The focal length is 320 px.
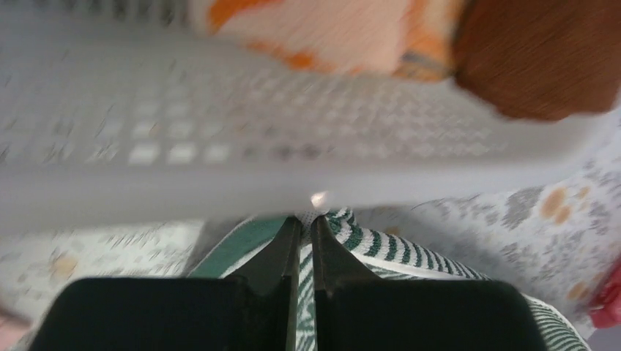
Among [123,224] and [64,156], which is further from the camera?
[123,224]

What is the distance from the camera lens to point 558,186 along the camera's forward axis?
0.370 meters

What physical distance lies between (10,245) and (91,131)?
7.7 cm

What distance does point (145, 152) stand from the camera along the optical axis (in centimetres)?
17.6

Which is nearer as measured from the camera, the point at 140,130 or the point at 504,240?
the point at 140,130

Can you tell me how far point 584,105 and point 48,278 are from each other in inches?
11.42

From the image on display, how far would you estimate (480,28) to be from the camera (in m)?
0.138

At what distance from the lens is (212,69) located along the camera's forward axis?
6.74 inches

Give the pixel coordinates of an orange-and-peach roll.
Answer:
(315, 25)

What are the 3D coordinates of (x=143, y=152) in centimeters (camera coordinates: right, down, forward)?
(-9.5, -1.4, 17.5)

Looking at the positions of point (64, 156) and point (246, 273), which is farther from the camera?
point (64, 156)

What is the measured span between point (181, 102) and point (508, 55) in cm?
16.0

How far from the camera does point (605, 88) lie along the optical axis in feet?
0.426

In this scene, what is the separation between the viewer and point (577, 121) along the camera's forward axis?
33.3 centimetres

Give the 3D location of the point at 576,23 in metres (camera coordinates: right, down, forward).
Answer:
(0.099, -0.058, 0.117)

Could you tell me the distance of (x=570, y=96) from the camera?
12.9 centimetres

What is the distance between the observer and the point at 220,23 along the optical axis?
106 mm

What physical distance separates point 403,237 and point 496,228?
5.35 inches
